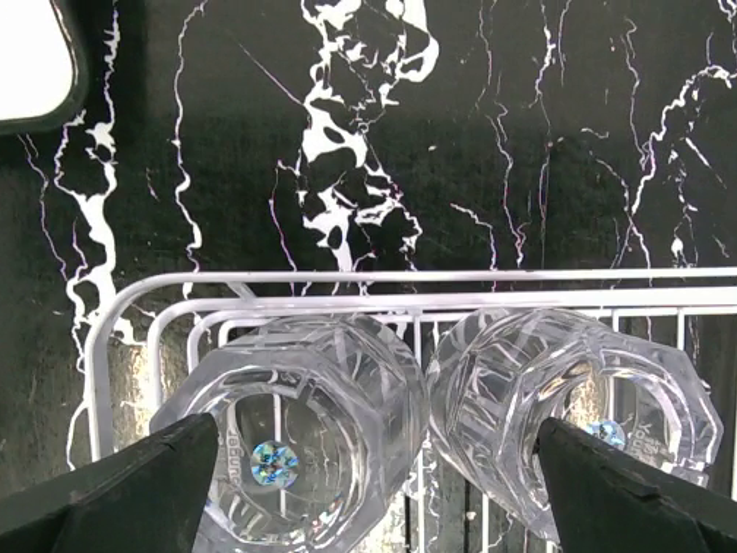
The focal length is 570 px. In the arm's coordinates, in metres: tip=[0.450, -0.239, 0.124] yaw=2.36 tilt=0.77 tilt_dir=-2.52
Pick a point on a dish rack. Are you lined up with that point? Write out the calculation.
Dish rack: at (669, 300)
Spot straight below the gripper: (374, 427)
Offset right in the picture ≈ 0.158 m
Offset up in the picture ≈ 0.034 m
Picture right, in the arm's axes = (cos(yaw), sin(yaw)) = (cos(2.36), sin(2.36)) = (-0.710, 0.704)
Picture up, in the arm's axes = (-sin(yaw), cos(yaw)) = (-0.704, -0.710)
Move = offset right * picture right + offset up * picture up = 0.158 * (-0.710, 0.704) + 0.034 * (-0.704, -0.710) = (-0.136, 0.087) m
Target = tip + move = (0.450, -0.239) + (-0.136, 0.087) = (0.314, -0.152) m
Length of the move = sqrt((-0.136)^2 + 0.087^2) = 0.161 m
Lined up (within 0.02 m)? 0.161 >= 0.02, so no
